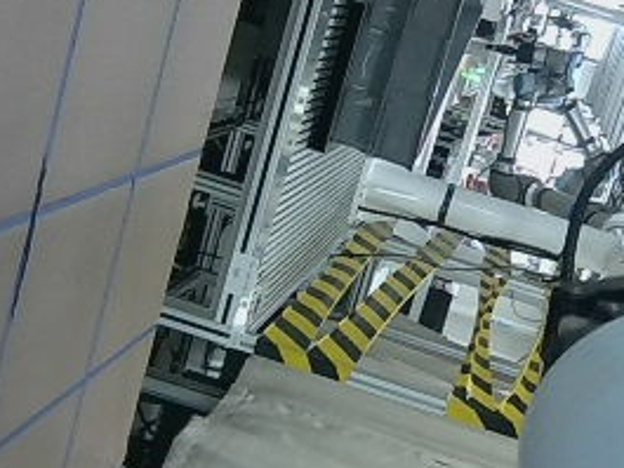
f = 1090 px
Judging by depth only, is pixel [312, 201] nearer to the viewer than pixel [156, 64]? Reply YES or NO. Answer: NO.
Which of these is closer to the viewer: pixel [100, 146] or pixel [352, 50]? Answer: pixel [100, 146]
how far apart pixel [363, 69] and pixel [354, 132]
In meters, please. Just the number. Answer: 0.12
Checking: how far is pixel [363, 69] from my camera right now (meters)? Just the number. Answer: 2.11
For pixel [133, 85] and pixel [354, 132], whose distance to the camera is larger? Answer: pixel [354, 132]
